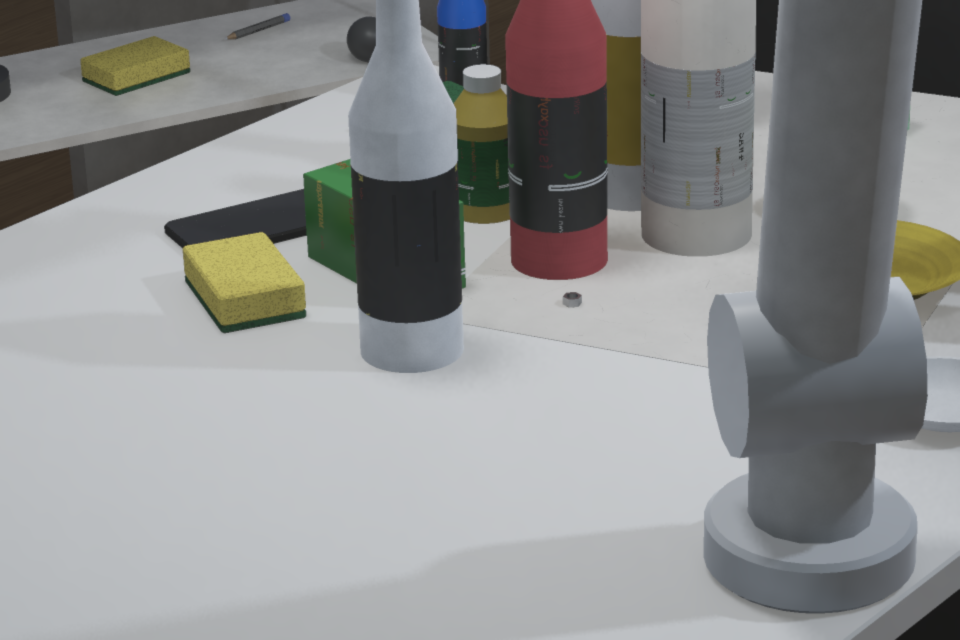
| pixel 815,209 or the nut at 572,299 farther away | The nut at 572,299. |
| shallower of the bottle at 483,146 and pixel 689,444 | Pixel 689,444. |
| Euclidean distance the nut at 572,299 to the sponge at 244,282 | 0.25m. |
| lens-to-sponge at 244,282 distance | 2.02m. |
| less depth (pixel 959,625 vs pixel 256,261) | Pixel 256,261. |
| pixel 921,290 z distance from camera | 2.03m. |
